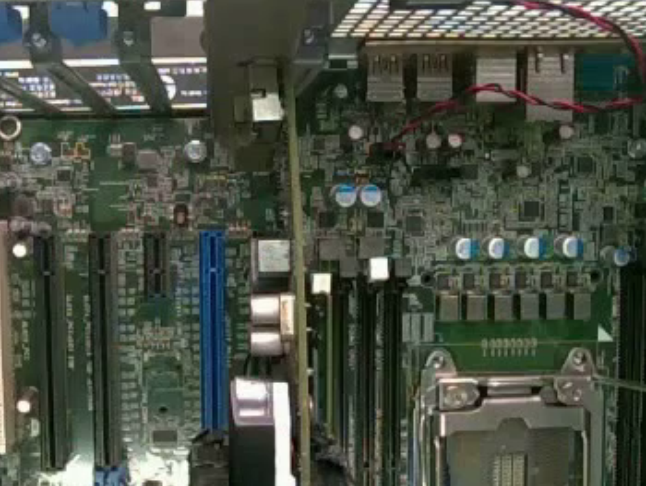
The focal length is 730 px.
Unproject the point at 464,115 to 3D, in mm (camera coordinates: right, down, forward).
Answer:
(54, -49, 290)

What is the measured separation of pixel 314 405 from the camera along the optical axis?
28.9 cm

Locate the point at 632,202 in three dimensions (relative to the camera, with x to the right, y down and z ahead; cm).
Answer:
(12.0, -1.6, 30.1)

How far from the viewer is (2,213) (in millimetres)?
272

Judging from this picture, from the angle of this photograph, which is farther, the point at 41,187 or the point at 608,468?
the point at 608,468

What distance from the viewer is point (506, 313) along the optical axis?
11.62 inches

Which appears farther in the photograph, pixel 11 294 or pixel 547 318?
pixel 547 318

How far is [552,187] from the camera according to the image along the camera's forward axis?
296 mm

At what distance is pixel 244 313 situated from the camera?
11.20 inches

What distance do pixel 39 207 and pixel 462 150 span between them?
16.7cm

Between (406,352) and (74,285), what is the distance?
134 millimetres

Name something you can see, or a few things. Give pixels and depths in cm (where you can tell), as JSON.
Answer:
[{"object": "silver square processor socket", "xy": [506, 462], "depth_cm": 30.3}, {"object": "green motherboard", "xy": [155, 250], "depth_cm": 28.0}, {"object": "gpu", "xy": [263, 462]}]

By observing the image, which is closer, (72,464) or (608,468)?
(72,464)

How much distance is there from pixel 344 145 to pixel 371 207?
0.087ft

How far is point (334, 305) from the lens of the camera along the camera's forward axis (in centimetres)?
28.8

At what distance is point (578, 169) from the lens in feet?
0.97

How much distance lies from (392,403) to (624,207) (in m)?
0.12

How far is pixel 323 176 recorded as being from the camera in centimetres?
28.4
